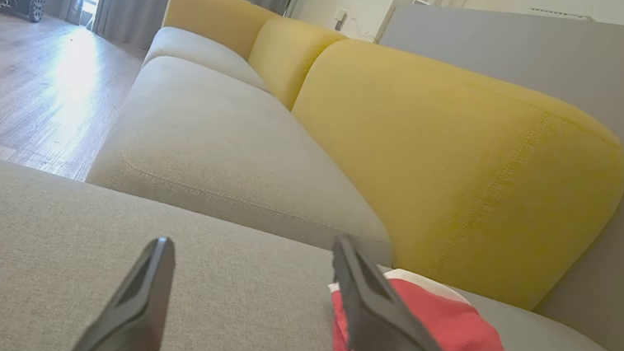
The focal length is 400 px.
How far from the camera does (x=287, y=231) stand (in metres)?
0.679

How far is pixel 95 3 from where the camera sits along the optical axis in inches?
126.00

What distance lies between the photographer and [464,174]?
2.516 ft

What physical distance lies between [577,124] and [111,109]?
1.686 meters

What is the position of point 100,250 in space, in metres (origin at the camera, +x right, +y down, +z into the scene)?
(-0.175, 0.061, 0.309)

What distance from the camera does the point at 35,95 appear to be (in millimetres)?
1498

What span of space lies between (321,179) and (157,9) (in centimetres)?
313.9

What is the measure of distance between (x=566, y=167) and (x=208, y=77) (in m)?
1.023

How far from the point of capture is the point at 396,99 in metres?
1.054

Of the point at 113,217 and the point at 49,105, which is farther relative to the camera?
the point at 49,105

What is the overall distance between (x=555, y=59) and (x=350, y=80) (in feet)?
1.726

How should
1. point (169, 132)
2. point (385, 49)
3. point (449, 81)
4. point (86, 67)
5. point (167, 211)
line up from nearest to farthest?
point (167, 211) < point (169, 132) < point (449, 81) < point (385, 49) < point (86, 67)

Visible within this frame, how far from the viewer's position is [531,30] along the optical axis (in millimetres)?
1205

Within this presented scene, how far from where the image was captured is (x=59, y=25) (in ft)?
9.525

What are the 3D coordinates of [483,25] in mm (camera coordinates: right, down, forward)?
(527, -464, 1384)

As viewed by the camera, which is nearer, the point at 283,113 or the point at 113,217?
the point at 113,217

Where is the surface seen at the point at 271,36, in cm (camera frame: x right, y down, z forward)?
(-24.0, -80.0, 239.9)

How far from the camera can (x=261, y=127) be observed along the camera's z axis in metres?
1.002

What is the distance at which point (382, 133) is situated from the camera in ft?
3.427

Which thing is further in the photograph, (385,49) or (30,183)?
(385,49)

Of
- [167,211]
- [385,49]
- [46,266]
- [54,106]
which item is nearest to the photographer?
[46,266]

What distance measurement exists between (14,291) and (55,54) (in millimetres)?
2407

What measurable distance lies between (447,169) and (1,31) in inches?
99.39
